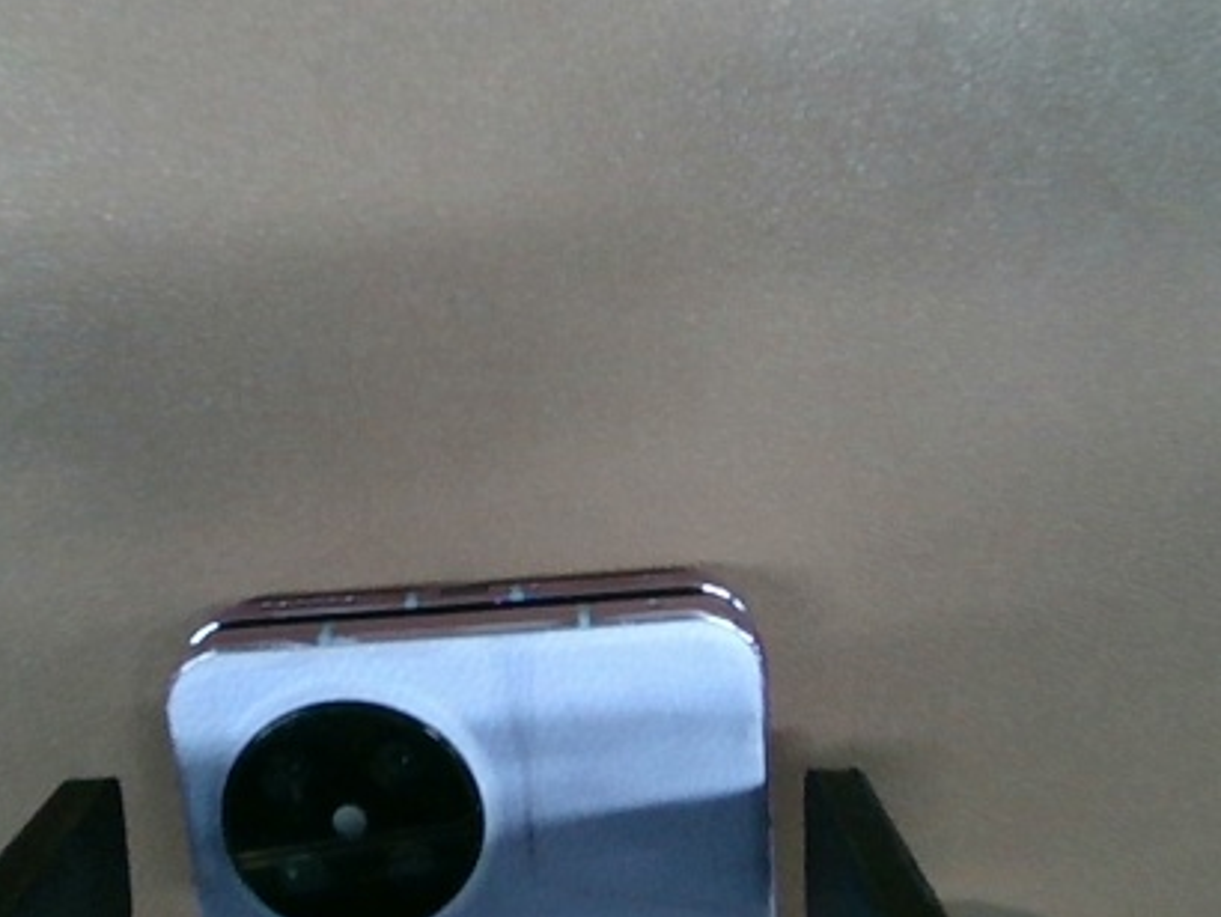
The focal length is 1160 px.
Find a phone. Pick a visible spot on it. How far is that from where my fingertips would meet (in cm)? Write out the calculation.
Where the fingertips would meet: pixel (467, 793), depth ≈ 16.4 cm
Phone: pixel (480, 799), depth ≈ 13.7 cm
Forward = object depth − fingertip depth = 13.7 − 16.4 = -2.7 cm
Right of the fingertips ≈ 0.3 cm
Down from the fingertips ≈ -0.9 cm
Distance = √(forward² + right² + down²) = √((-2.7)² + 0.3² + (-0.9)²) = 2.9 cm
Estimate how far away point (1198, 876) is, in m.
0.158
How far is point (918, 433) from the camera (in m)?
0.147
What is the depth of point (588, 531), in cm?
15.0
